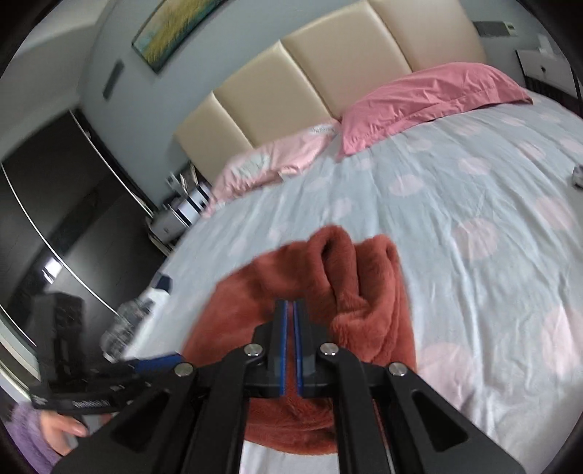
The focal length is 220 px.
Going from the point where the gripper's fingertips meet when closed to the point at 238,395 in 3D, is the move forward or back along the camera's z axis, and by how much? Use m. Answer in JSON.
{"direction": "back", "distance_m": 0.075}

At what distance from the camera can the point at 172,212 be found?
48.81 inches

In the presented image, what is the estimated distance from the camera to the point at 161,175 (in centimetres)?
158.0

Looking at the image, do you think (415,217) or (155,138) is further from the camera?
(155,138)

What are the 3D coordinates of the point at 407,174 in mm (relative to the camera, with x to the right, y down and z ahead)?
(235, -143, 383)

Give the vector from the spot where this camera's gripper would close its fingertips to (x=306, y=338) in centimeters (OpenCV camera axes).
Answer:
(0.6, 0.0, -4.5)

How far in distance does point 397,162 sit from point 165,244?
1.648 meters

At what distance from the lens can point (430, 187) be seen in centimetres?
32.1

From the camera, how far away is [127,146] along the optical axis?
1.409 m

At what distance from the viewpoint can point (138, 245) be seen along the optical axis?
1.635m

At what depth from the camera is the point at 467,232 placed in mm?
224

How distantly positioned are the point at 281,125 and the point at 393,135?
2.136ft

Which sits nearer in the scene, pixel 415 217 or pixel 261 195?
pixel 415 217

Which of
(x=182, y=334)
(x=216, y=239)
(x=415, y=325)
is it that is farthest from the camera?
(x=216, y=239)

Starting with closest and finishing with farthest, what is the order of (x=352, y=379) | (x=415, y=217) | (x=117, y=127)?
(x=352, y=379) → (x=415, y=217) → (x=117, y=127)

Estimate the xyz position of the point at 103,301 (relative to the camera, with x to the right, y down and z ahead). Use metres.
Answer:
(-1.447, 0.426, 1.274)

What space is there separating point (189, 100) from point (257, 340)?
1.512m

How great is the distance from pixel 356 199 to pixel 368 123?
345 mm

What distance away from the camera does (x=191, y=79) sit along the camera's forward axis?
0.980 meters

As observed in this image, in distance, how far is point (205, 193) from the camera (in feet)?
4.674

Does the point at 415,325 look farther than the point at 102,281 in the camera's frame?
No

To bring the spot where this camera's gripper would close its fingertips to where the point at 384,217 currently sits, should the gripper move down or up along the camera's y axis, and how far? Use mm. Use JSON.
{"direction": "up", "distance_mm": 84}

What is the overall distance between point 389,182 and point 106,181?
2.137 meters

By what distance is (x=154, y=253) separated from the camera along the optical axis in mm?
1750

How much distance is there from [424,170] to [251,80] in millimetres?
945

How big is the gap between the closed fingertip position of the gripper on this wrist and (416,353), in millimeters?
149

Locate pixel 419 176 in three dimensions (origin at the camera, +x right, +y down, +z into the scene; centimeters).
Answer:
(24.6, -13.2, 35.6)
